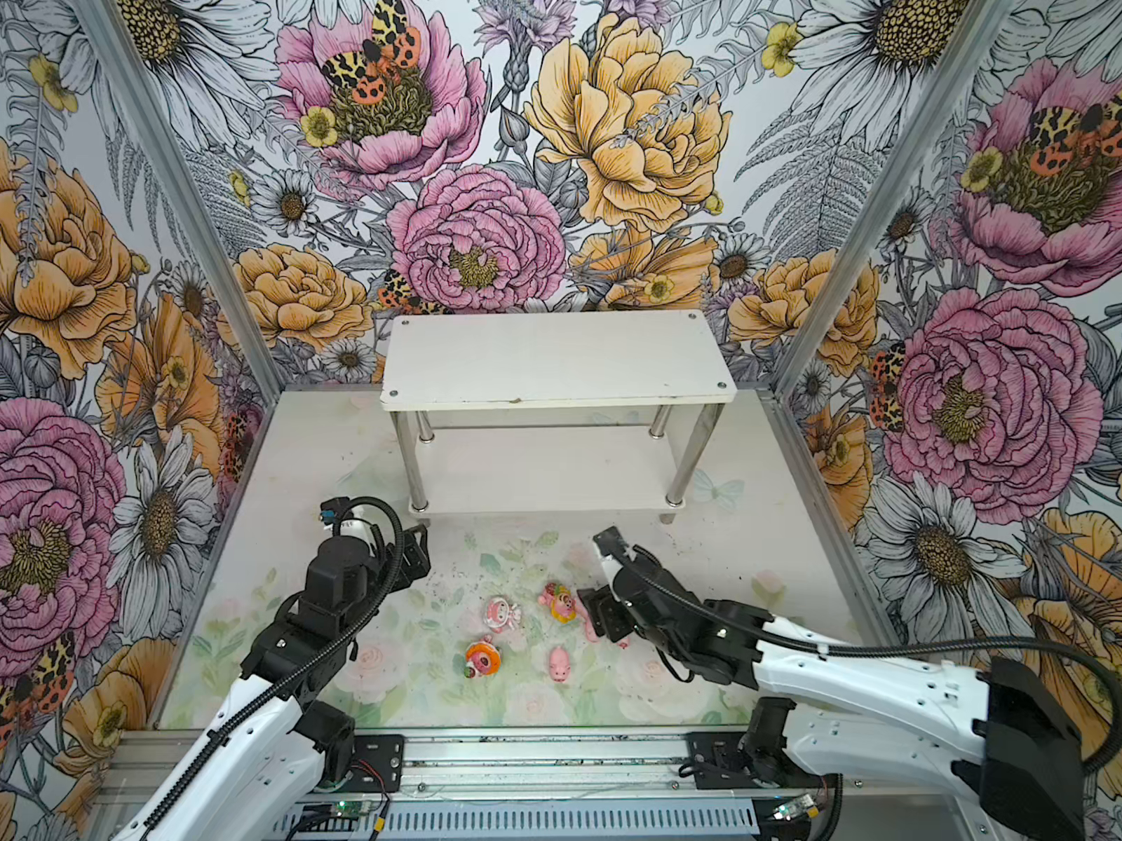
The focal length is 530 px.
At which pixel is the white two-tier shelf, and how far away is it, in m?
(592, 412), 1.170 m
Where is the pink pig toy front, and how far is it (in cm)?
(559, 664), 82.3 cm
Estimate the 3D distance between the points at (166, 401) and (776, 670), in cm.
93.9
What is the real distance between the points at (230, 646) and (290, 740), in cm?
29.3
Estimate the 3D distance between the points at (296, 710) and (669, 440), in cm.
79.2
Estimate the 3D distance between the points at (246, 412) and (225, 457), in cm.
12.7
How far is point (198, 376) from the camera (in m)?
0.964
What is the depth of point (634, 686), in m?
0.824
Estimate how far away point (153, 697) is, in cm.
84.1
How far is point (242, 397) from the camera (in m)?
1.129
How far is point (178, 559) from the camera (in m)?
0.904
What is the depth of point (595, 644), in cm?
86.1
